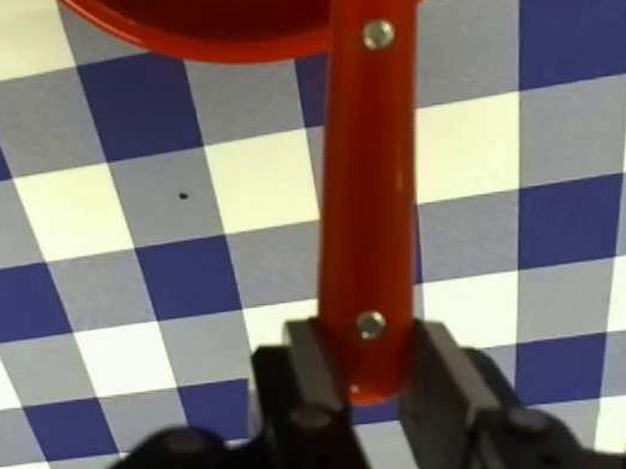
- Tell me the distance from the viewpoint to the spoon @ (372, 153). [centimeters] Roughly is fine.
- 16 centimeters
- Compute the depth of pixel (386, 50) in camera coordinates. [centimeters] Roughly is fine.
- 16 centimeters
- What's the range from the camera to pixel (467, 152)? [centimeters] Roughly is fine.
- 36 centimeters
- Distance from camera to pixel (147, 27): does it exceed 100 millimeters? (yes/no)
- yes
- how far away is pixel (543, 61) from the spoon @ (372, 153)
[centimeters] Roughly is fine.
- 20 centimeters
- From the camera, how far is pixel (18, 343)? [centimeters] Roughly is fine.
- 40 centimeters
